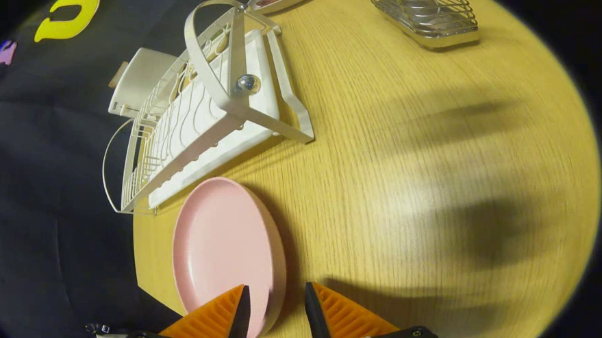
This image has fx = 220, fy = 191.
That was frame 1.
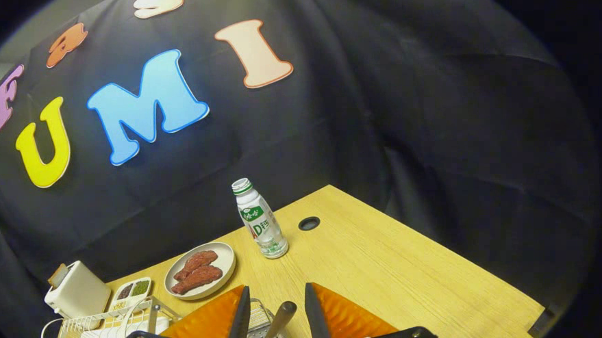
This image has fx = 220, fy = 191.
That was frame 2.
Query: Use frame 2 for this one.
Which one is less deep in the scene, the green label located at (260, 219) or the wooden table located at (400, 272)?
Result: the wooden table
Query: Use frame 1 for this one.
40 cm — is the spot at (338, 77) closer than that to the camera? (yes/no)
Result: yes
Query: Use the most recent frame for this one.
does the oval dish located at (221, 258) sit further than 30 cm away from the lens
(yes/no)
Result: yes
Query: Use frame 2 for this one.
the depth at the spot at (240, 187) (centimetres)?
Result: approximately 38.1 cm
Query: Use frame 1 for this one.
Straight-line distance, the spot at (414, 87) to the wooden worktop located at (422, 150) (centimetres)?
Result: approximately 6.0 cm
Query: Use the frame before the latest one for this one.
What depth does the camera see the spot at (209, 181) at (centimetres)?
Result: approximately 21.7 cm
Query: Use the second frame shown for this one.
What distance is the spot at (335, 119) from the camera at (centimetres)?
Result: approximately 72.0 cm
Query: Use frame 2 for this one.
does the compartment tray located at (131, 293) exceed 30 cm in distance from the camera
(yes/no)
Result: yes
